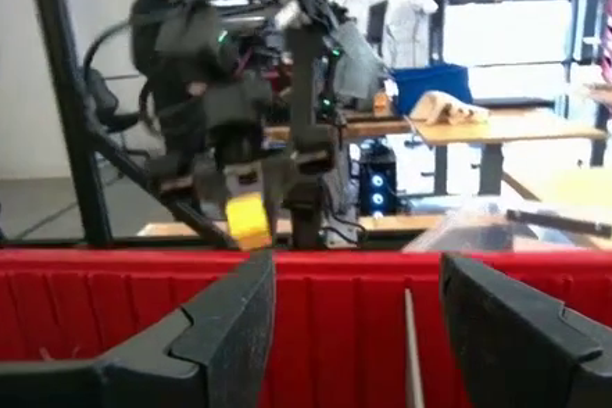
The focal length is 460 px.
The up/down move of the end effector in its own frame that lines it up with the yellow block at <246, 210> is 0.10 m down.
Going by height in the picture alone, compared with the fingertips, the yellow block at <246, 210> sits higher.
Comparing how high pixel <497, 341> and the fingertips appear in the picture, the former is lower.
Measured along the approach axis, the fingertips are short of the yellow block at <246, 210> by 0.28 m.
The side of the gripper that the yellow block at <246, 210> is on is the left.
